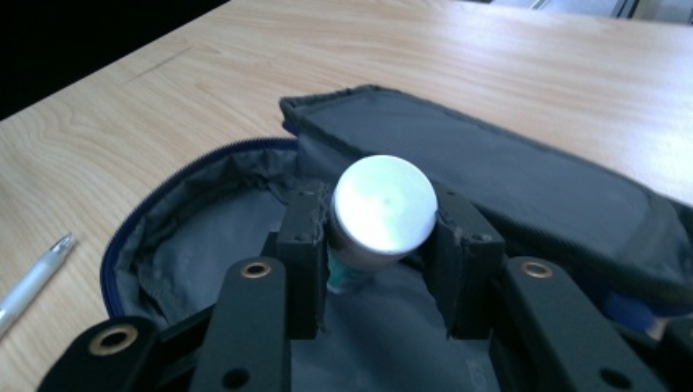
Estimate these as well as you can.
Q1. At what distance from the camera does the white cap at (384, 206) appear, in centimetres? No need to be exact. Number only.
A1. 9

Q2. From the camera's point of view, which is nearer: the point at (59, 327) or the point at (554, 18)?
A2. point at (59, 327)

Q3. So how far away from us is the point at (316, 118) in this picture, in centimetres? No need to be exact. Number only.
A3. 20

